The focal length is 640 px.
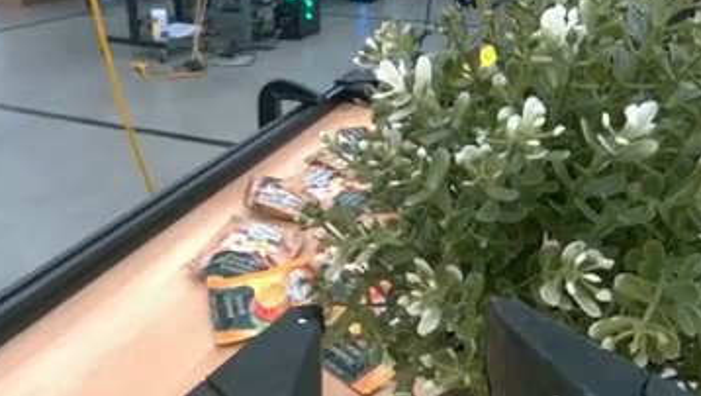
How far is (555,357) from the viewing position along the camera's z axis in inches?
3.09

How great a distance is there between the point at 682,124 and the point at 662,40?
0.024 metres

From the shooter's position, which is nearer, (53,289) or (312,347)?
(312,347)

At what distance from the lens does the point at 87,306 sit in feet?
1.313

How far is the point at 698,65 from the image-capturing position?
6.50 inches

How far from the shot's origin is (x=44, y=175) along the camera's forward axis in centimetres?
256.3

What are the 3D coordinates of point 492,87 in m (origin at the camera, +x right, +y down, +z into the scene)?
(0.039, -0.030, 0.174)

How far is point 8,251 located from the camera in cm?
202.9

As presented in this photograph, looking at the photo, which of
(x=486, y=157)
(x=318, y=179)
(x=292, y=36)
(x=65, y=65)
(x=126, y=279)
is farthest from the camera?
(x=292, y=36)

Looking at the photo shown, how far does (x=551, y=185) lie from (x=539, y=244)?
16mm

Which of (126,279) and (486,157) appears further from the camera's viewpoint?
(126,279)

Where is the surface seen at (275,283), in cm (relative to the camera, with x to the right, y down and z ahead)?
(-5.0, 5.7, 41.9)

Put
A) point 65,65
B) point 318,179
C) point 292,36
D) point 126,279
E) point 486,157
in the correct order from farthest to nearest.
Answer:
1. point 292,36
2. point 65,65
3. point 318,179
4. point 126,279
5. point 486,157

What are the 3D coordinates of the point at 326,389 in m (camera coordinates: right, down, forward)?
(-0.013, 0.102, 0.336)

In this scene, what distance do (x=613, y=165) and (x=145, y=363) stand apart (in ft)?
0.927

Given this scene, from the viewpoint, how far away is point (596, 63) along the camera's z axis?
169 millimetres

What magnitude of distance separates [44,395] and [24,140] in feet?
9.712

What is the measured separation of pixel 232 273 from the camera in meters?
0.426

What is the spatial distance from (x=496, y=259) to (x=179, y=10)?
4340mm

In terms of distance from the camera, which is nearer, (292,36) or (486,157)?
(486,157)

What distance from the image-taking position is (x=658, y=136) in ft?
0.536

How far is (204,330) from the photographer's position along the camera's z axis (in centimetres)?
38.0

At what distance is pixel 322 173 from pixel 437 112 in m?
0.421
